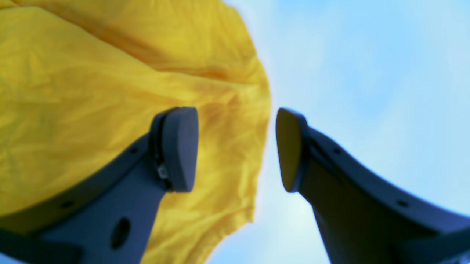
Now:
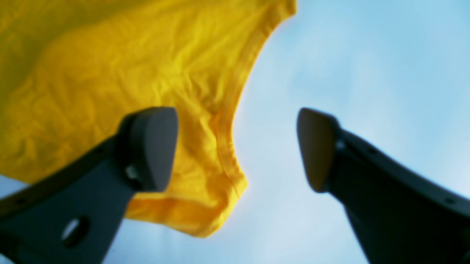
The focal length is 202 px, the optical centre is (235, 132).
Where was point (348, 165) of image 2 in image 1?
on the gripper
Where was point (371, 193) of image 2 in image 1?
on the gripper
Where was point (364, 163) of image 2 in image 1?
on the gripper
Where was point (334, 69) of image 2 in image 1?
out of view
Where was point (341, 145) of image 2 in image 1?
on the gripper
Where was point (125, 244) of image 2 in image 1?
out of view
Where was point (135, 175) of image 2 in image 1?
on the gripper
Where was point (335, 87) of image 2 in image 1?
out of view
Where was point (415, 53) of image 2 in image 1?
out of view
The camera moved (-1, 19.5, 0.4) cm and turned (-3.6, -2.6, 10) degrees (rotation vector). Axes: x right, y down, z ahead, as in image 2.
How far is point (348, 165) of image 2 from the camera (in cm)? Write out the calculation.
In image 1: it moves with the camera, so can't triangulate
Depth by eye: about 6.9 cm
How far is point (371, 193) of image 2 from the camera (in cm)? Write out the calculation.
In image 1: it moves with the camera, so can't triangulate
Depth by eye: about 6.1 cm
